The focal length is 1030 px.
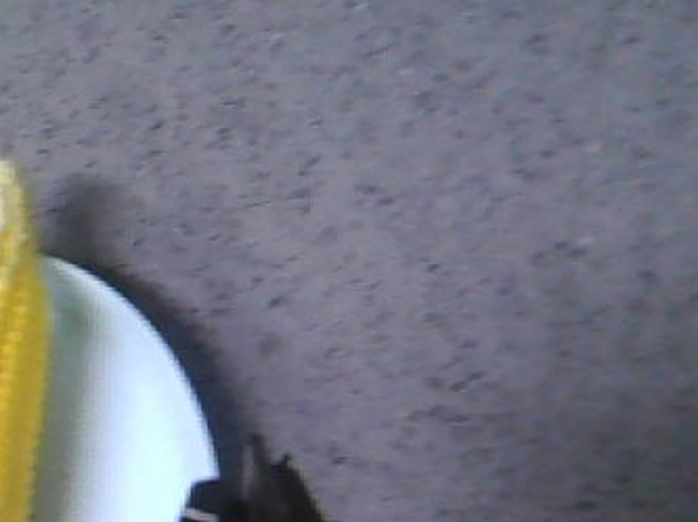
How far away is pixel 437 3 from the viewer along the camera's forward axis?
0.309 metres

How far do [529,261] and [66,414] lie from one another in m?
0.134

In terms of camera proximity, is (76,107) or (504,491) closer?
(504,491)

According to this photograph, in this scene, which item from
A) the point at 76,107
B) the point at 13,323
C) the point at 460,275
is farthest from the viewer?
the point at 76,107

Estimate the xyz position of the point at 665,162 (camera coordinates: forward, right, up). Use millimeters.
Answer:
(279, 81, 25)

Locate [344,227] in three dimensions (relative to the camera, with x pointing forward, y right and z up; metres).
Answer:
(0.291, -0.001, 0.009)

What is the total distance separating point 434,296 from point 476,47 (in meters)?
0.075

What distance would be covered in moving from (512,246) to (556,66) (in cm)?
5.4

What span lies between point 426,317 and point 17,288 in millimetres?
108

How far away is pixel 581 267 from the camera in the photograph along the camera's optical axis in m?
0.273

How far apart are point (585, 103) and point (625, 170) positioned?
22 mm

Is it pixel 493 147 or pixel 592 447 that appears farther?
pixel 493 147

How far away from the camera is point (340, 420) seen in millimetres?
272

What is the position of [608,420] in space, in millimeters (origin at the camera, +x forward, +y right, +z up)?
(259, 62, -39)

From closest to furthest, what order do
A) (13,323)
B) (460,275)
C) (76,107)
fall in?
(13,323), (460,275), (76,107)

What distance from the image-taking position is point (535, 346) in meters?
0.269

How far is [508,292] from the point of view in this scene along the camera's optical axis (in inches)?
10.83

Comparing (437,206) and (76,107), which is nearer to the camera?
(437,206)

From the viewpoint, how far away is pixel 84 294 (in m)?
0.277

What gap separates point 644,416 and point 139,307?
138 mm

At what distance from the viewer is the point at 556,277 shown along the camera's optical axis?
27.4 centimetres

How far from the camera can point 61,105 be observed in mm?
326

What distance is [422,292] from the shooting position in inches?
11.01
